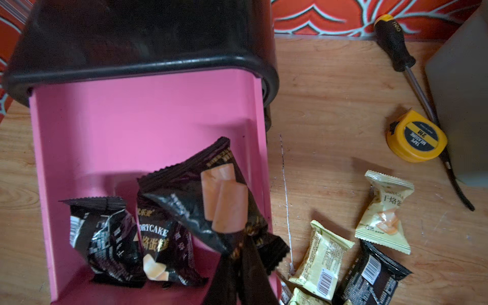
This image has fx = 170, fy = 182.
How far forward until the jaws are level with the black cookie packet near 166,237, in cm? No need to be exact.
The black cookie packet near 166,237: 2cm.
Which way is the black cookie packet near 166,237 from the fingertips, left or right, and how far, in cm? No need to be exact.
Around 5cm to the left.
